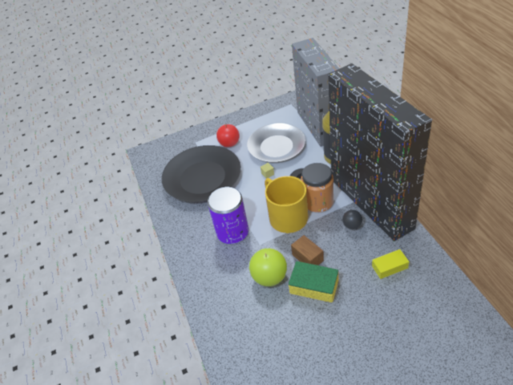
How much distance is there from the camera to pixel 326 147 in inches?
49.01

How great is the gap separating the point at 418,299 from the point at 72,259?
5.965 feet

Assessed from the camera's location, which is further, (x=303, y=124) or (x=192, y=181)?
(x=303, y=124)

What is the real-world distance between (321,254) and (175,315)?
1.22 metres

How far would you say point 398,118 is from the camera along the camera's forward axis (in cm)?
90.5

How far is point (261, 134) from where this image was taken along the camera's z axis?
1366 mm

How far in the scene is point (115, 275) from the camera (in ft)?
7.56

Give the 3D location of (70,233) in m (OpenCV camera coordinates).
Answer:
(-0.897, 0.195, 2.513)

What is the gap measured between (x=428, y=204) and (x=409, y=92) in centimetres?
39.6

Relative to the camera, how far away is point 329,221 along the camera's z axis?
115.2 cm

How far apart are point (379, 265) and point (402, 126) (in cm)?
29.3

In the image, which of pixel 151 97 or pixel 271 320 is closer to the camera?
pixel 271 320

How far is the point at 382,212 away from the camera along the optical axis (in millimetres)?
1079

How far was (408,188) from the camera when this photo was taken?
992 mm

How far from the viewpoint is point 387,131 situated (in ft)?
3.04

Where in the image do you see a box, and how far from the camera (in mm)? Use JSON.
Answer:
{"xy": [377, 149], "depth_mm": 984}

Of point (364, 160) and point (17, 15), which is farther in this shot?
point (17, 15)

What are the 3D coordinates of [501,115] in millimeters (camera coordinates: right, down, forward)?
(600, -188, 1279)
